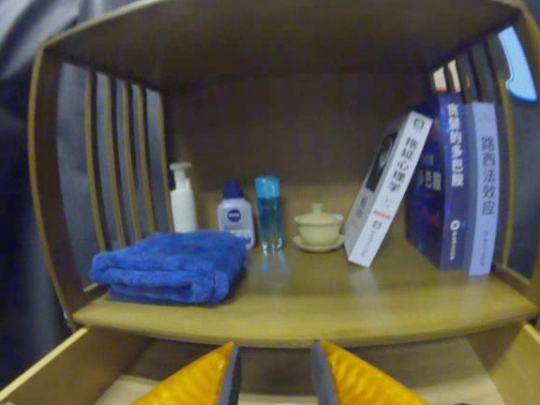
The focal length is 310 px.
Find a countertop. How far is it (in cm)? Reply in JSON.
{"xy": [325, 301], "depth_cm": 33.2}
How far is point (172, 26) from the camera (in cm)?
27.5
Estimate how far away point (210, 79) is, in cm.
51.1
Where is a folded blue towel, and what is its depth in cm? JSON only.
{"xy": [171, 266], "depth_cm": 32.8}
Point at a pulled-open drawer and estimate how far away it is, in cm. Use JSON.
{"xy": [63, 385], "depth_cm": 24.0}
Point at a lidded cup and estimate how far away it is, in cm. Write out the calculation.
Pixel: (317, 227)
Opposite edges: (295, 227), (341, 227)
Span in pixels = 341 - 295 = 46 px
Physical span ≈ 7.4 cm
Distance from the camera = focal length × physical span / span in pixels = 310 × 7.4 / 46 = 49.9 cm
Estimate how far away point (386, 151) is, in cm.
44.4
